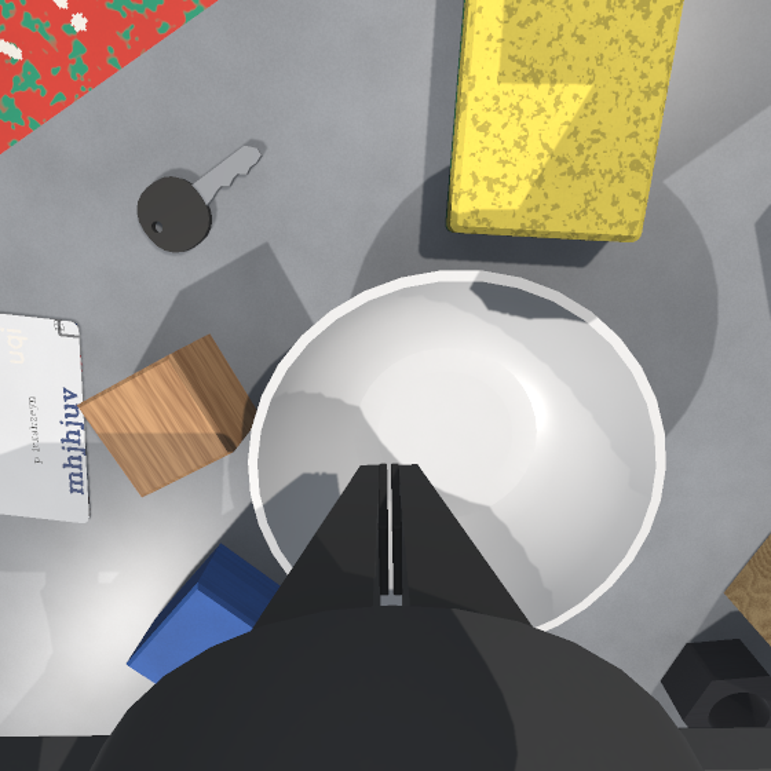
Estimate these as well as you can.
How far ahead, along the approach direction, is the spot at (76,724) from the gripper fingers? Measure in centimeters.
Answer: Approx. 6.9 centimeters
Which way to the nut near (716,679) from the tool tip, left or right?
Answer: Right
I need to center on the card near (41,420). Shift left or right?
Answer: Left
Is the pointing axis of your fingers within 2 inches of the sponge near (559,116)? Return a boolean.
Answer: False
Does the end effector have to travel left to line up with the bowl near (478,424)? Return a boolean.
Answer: False
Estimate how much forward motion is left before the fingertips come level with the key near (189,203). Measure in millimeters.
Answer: Approx. 75 millimeters
